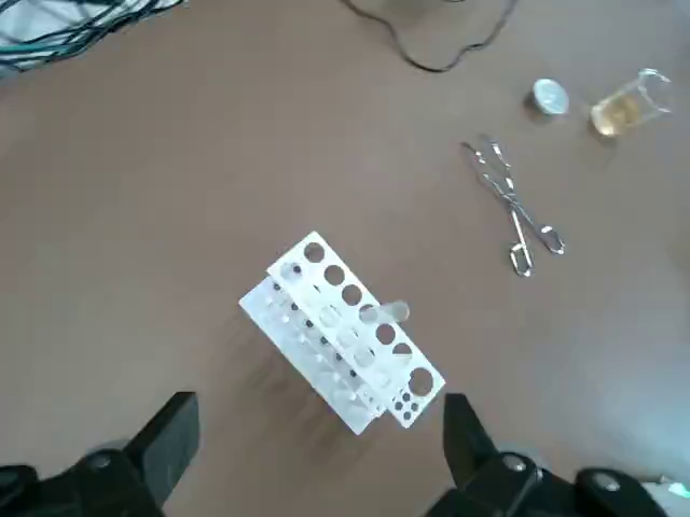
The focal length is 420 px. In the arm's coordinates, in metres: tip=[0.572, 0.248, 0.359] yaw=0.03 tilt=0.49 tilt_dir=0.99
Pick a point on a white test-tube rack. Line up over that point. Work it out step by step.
White test-tube rack: pixel (315, 309)
Spot straight below the gripper: (254, 386)
Error right in the image ~ 0.049 m
Error up in the image ~ 0.078 m
Image right, in the arm's axes = (cos(yaw), sin(yaw)) = (cos(0.03), sin(0.03)) = (1.000, 0.030)
Image up, in the arm's axes = (-sin(yaw), cos(yaw)) = (-0.030, 1.000)
Move = error right * image right + error up * image up = 0.049 * (1.000, 0.030) + 0.078 * (-0.030, 1.000) = (0.047, 0.079) m
New position = tip + move = (0.572, 0.248) + (0.047, 0.079) = (0.619, 0.327) m
Distance to move = sqrt(0.047**2 + 0.079**2) = 0.092 m
Lined up before the move (within 0.02 m)? 0.092 >= 0.02, so no
